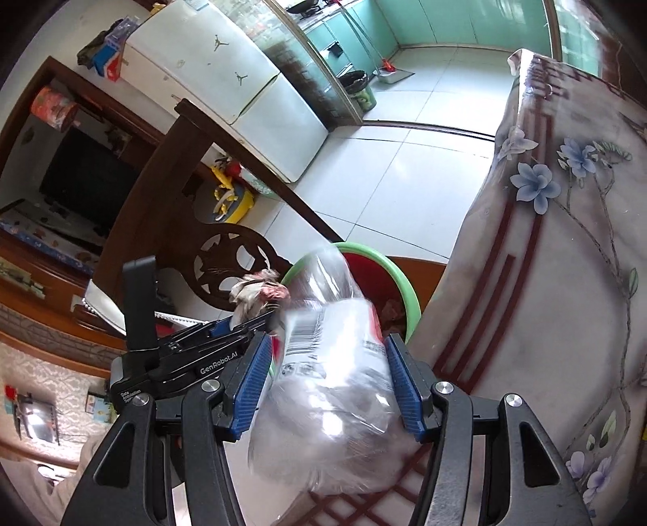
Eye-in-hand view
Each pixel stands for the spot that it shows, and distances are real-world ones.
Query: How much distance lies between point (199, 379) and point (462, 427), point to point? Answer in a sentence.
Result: The 3D distance between point (199, 379) and point (462, 427) comes to 165 millimetres.
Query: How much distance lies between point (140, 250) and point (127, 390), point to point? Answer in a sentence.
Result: The 3D distance between point (140, 250) and point (127, 390) comes to 300 millimetres.
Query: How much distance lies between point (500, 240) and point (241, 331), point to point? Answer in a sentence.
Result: The 3D distance between point (500, 240) and point (241, 331) comes to 241 millimetres.
